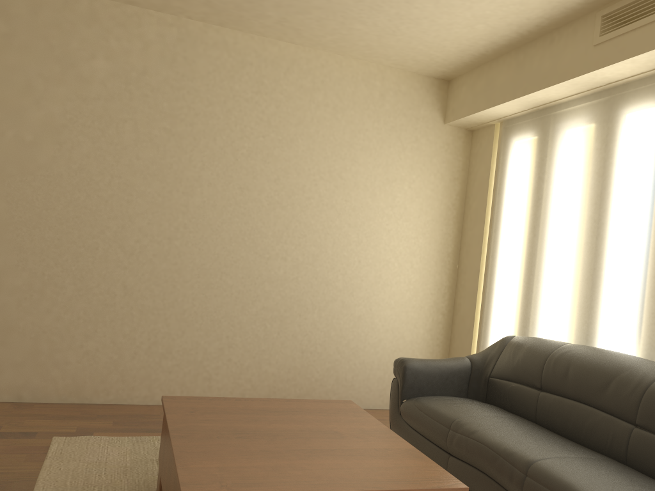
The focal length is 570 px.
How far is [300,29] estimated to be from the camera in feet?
14.4

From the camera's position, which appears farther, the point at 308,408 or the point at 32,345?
the point at 32,345

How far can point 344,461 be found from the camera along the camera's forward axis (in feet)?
7.31

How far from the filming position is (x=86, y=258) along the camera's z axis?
4.19 metres

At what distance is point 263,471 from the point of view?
204 cm

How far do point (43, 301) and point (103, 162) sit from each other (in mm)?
1099

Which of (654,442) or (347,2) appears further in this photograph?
(347,2)

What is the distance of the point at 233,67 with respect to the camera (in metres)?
4.53

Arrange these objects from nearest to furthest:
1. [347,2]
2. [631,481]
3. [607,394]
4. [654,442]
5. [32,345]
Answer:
[631,481]
[654,442]
[607,394]
[347,2]
[32,345]

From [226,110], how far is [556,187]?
2577 millimetres

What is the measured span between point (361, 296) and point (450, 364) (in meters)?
1.18

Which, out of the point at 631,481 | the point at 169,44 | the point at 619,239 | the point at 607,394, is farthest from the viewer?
the point at 169,44

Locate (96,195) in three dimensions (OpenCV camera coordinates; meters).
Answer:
(-1.71, -0.37, 4.21)

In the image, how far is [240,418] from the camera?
2647 mm

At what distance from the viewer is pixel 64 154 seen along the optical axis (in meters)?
4.13

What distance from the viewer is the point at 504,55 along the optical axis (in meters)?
4.41

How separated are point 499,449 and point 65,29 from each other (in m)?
4.00

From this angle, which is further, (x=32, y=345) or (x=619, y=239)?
(x=32, y=345)

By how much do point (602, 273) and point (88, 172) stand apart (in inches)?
143

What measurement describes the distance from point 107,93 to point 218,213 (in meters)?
1.20

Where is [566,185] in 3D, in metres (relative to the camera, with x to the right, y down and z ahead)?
(1.69, -0.43, 4.01)

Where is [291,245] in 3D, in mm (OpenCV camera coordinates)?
(-300, 3, 4709)

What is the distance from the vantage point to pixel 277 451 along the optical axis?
7.42 ft
